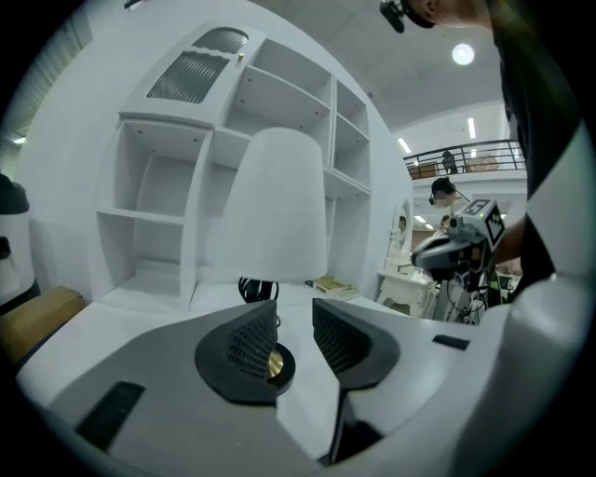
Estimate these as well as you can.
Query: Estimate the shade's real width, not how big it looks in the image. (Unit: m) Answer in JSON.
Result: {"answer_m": 0.111}
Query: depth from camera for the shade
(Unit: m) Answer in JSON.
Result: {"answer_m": 0.129}
